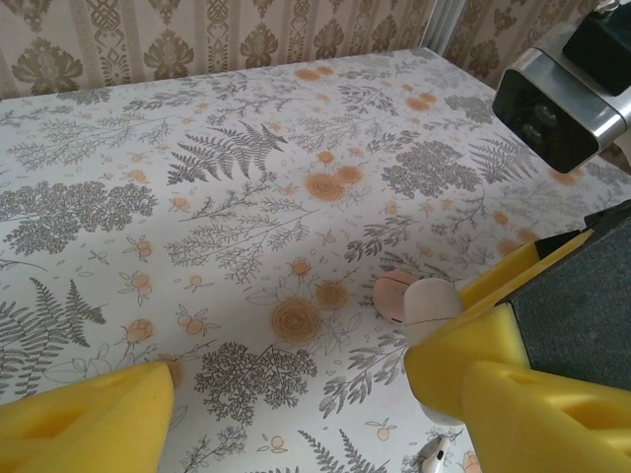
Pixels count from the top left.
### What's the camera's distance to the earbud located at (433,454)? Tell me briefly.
Around 0.250 m.

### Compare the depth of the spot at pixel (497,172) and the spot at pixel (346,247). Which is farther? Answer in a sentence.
My answer is the spot at pixel (497,172).

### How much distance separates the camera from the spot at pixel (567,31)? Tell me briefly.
Roughly 0.119 m.

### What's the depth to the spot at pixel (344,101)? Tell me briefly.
Around 0.573 m.

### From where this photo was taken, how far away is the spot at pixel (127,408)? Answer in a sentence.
Its depth is about 0.075 m.

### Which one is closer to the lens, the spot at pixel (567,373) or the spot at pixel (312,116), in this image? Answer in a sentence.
The nearer one is the spot at pixel (567,373).

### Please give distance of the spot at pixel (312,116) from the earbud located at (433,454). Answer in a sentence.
My estimate is 0.421 m.

